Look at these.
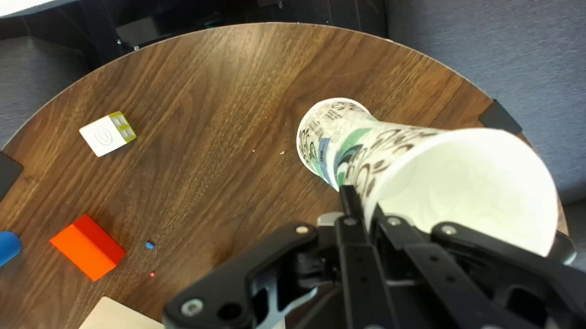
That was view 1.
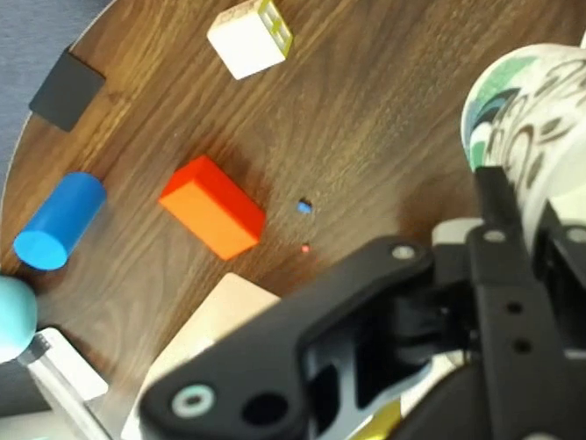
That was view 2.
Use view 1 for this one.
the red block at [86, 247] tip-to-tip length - 6.0 cm
